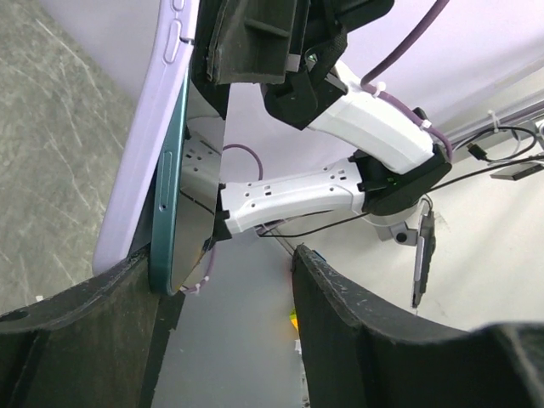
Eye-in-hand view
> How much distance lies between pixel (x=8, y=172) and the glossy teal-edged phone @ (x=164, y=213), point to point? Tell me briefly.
Somewhere around 0.422 meters.
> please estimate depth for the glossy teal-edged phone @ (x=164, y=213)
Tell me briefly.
It's roughly 0.113 meters from the lens.
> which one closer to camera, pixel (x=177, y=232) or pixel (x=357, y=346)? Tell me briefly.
Pixel (x=357, y=346) is the nearer one.
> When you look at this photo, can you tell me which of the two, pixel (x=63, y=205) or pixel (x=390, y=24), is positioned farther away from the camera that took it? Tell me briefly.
Pixel (x=390, y=24) is further away.
